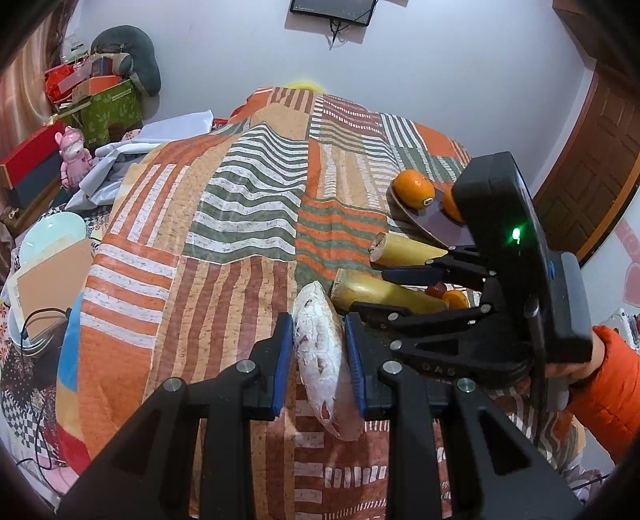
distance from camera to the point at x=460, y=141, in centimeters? ~135.1 cm
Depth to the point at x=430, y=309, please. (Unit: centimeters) ~19.6 cm
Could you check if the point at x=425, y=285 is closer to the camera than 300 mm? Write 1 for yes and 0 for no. 1
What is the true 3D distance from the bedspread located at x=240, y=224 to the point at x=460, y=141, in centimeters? ~170.1 cm
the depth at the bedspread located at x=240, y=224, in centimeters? ~24.5 cm
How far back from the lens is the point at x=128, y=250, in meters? ~0.187 m
